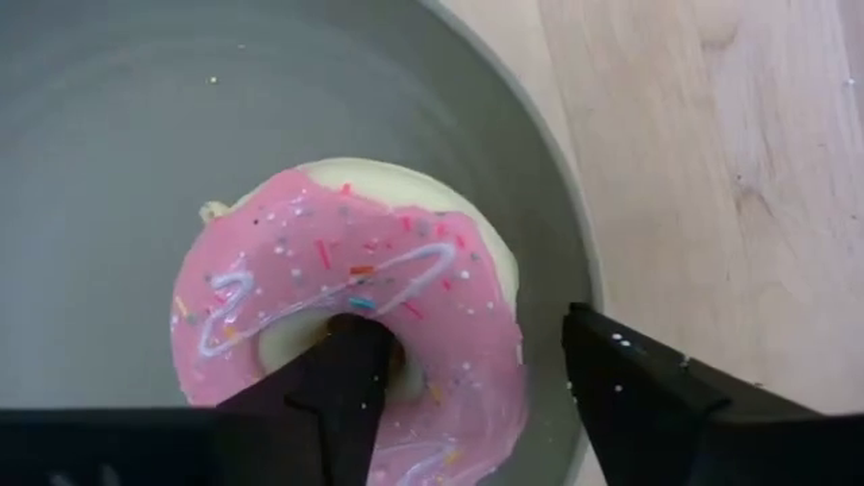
- Determine whether the grey round plate at <122, 122> is positioned to the right of the gripper in the frame. True or false?
= false
- in the cam frame, jaws up or down toward the grey round plate at <122, 122>
= up
